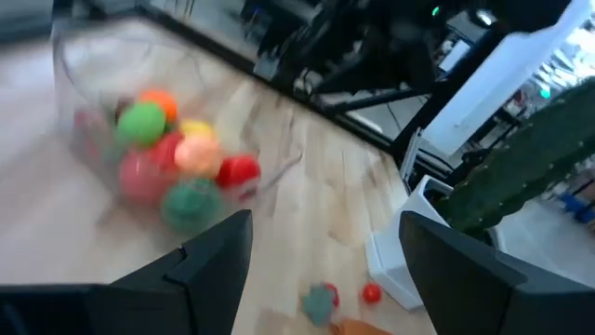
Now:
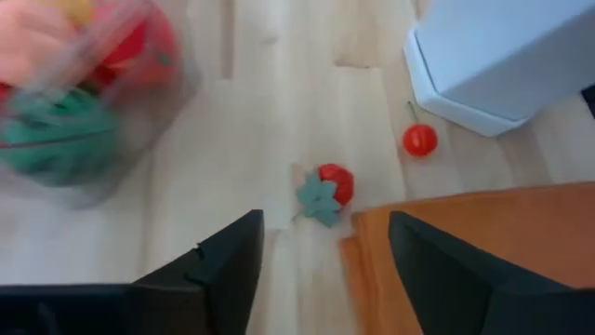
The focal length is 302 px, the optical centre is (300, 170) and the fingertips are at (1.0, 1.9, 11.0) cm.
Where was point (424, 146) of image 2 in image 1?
[374, 296]
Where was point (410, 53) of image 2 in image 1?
[369, 246]
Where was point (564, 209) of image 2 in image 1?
out of view
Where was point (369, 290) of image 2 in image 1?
out of view
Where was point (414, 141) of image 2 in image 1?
[369, 292]
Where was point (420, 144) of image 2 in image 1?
[373, 295]
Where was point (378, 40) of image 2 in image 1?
[351, 232]
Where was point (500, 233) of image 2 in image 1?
out of view
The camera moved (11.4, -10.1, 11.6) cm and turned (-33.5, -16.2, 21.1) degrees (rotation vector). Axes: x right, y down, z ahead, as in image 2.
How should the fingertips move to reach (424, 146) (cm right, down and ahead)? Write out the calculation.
In image 1: (374, 296)
Lens distortion: small
With the camera's turn undone = (374, 296) rotated by (33.5, 16.2, -21.1) degrees = (481, 63)
Disparity in y = 63 - 146 = -83 px
Pixels from centre = 63 - 170 = -107 px
Depth = (focal length * move down - pixels from centre * move ahead) / disparity = (302 * (-10.1) - (-107) * 11.6) / (-83) = (-3050.2 - (-1241.2)) / (-83) = -1809 / (-83) = 21.8 cm
Right of the camera = (x - centre x) * depth / focal length = (424 - 300) * 21.8 / 302 = 9.0 cm
Down from the camera = (y - centre y) * depth / focal length = (146 - 170) * 21.8 / 302 = -1.7 cm
Offset = (right, down, depth) - fingertips = (9.0, -1.7, 21.8) - (1.0, 1.9, 11.0) = (8.0, -3.6, 10.8) cm
Between the fingers? no
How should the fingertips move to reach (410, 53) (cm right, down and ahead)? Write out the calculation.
In image 1: (369, 246)
Lens distortion: small
With the camera's turn undone = (369, 246) rotated by (33.5, 16.2, -21.1) degrees = (467, 9)
Disparity in x = 467 - 410 = 57 px
Pixels from centre = 467 - 300 = 167 px
Depth = (focal length * move right - pixels from centre * move ahead) / disparity = (302 * 11.4 - 167 * 11.6) / 57 = (3442.8 - 1937.2) / 57 = 1505.6 / 57 = 26.4 cm
Right of the camera ≈ 9.7 cm
Down from the camera ≈ -10.3 cm
Offset = (right, down, depth) - fingertips = (9.7, -10.3, 26.4) - (1.0, 1.9, 11.0) = (8.7, -12.2, 15.4) cm
Between the fingers? no
